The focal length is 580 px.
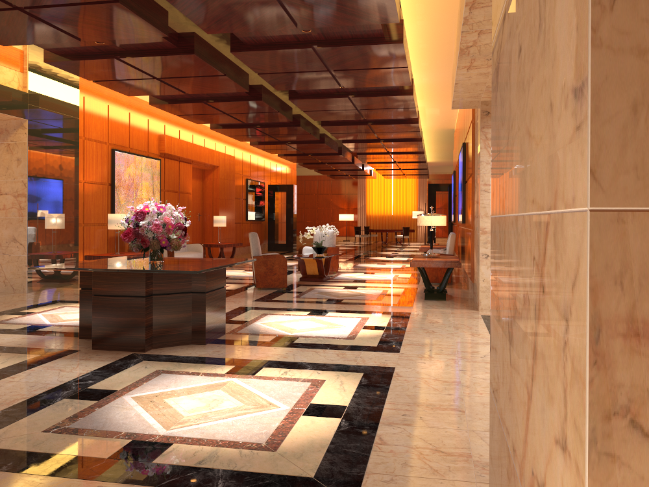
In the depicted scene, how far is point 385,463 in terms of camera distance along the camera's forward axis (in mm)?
2831

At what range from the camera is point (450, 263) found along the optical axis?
8.26 metres

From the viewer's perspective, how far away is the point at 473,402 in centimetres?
376

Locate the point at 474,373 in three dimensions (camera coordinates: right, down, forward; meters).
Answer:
(1.16, 1.00, 4.49)

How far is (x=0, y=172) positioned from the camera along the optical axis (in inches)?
360

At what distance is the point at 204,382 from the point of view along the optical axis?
4193 millimetres

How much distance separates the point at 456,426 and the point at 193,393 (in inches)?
68.7

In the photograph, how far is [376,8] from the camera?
18.5 ft

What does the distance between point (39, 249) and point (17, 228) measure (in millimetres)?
467

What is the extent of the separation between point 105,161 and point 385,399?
9181 millimetres

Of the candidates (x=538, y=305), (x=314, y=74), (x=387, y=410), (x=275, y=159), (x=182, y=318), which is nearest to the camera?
(x=538, y=305)

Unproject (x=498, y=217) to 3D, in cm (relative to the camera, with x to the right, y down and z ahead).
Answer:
(53, -8, 175)

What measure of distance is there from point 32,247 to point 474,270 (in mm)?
6923

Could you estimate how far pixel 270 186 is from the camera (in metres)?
21.5

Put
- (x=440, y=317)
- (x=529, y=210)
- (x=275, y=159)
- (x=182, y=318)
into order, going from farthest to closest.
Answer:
(x=275, y=159)
(x=440, y=317)
(x=182, y=318)
(x=529, y=210)

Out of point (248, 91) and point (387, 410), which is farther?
point (248, 91)

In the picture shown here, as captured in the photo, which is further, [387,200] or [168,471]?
[387,200]

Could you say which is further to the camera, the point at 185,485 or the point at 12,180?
the point at 12,180

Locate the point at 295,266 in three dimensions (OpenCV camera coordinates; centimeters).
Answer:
(-73, 58, 1460)

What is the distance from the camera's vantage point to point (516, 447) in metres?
1.36

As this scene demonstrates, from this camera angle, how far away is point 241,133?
13937mm

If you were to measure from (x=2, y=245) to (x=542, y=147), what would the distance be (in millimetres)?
9872

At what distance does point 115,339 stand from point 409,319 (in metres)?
3.37
